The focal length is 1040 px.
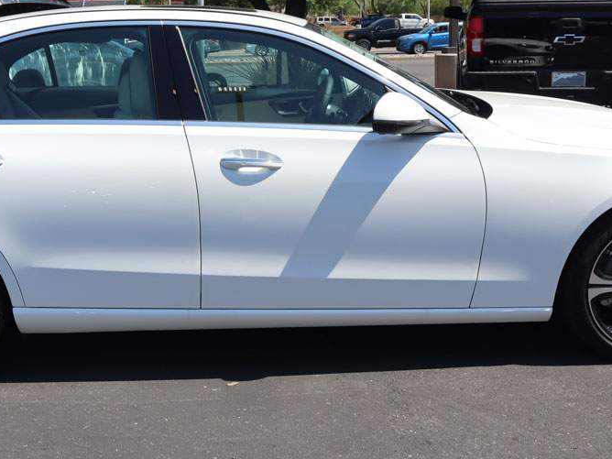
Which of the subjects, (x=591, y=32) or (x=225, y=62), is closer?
(x=225, y=62)

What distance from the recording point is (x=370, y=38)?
54812 millimetres

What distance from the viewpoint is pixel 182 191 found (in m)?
4.32

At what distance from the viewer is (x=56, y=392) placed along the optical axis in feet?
14.7

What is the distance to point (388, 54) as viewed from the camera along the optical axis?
152 feet

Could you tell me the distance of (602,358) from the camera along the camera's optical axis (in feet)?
15.8

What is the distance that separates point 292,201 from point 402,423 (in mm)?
998

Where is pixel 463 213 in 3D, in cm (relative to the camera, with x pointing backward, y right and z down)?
(-449, 66, -7)

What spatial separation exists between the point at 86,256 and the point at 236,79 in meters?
1.01

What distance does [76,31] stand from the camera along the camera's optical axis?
450 cm

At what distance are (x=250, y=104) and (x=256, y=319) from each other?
0.92 m

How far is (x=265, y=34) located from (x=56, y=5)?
7997 millimetres

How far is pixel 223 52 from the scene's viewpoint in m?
4.54

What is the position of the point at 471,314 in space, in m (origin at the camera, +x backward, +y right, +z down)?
(-4.62, 0.72, 0.37)

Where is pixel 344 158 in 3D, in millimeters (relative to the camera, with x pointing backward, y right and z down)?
(-4399, 159, -301)

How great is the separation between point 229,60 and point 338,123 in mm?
558

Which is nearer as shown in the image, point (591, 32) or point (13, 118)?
point (13, 118)

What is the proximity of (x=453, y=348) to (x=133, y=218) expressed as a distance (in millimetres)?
1710

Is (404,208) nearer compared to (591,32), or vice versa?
(404,208)

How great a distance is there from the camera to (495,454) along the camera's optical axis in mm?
3895

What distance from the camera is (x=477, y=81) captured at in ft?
35.6
